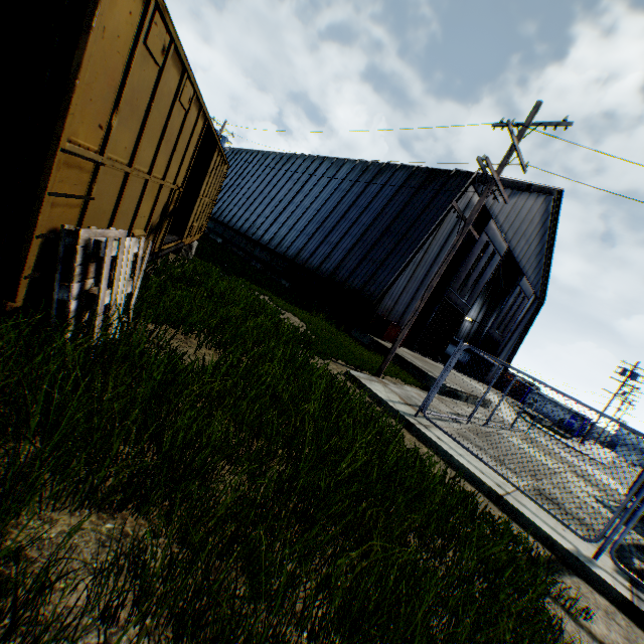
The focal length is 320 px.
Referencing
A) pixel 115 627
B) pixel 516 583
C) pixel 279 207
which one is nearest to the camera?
pixel 115 627

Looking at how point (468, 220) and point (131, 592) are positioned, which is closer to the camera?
point (131, 592)

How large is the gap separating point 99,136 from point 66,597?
372 cm

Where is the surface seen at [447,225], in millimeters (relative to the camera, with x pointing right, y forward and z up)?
(7556, 19422, 5796)

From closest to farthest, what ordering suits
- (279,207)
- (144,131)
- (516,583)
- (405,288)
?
1. (516,583)
2. (144,131)
3. (405,288)
4. (279,207)

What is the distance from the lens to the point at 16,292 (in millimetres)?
2846

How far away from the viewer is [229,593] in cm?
192

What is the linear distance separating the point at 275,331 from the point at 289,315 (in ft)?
17.6

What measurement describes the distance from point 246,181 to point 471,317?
31304mm

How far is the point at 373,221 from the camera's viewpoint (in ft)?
69.3

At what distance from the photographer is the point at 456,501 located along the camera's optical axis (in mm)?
4602

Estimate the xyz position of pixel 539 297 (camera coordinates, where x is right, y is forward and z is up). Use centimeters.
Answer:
(2298, 3397, 260)

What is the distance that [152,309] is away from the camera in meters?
5.21

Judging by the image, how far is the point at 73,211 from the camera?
3.31 metres

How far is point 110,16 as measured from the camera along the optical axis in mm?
2646

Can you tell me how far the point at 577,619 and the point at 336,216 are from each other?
22.8 m

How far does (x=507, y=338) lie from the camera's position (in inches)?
1328

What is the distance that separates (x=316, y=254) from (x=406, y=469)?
1996cm

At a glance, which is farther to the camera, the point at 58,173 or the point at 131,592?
the point at 58,173

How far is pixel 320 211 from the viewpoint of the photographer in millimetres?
24984

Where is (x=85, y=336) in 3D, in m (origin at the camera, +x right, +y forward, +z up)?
(-2.63, 3.58, -0.16)

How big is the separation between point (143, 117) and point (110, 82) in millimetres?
1050

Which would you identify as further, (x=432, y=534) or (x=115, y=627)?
(x=432, y=534)
